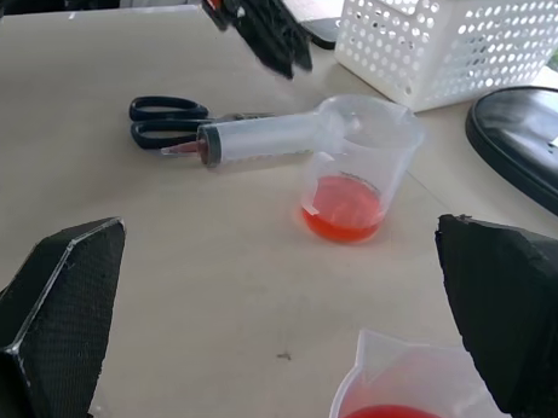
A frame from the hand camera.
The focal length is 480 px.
Check the photo: how much farther is the spot at pixel (498, 157) than the spot at pixel (334, 207) (cm)?
11.9 centimetres

Verify: the spot at pixel (195, 317) has smaller depth from the camera than the spot at pixel (380, 53). Answer yes or no.
Yes

Give an estimate of the distance between the spot at pixel (498, 157) and the spot at pixel (380, 53). In cm, please.
16.4 centimetres

